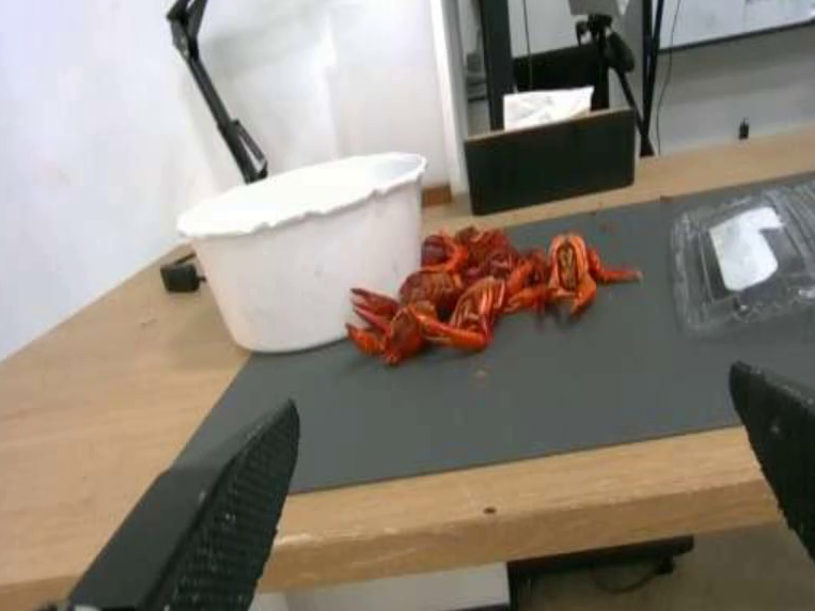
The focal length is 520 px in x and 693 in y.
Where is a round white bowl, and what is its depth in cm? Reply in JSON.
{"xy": [303, 246], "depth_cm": 40.4}
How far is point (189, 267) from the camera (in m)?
0.647
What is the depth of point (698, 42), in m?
2.398
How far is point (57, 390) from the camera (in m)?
0.473
